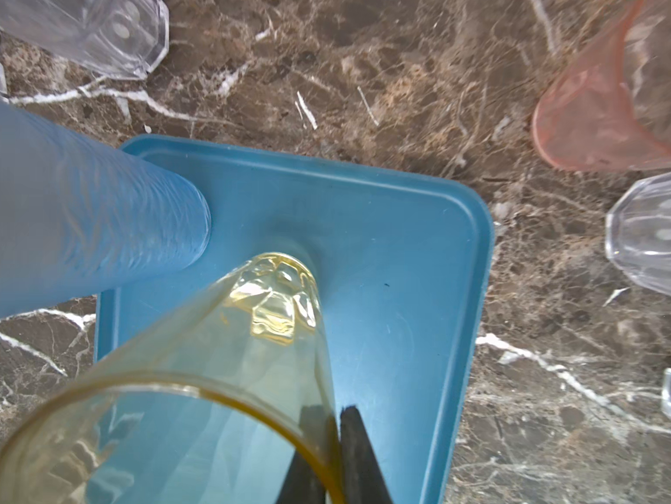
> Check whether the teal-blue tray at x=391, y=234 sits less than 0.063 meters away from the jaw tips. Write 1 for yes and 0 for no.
0
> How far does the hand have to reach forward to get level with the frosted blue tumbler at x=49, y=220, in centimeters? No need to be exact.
3 centimeters
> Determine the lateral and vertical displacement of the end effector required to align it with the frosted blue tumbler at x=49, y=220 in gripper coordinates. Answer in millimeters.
Left 97 millimeters, up 53 millimeters
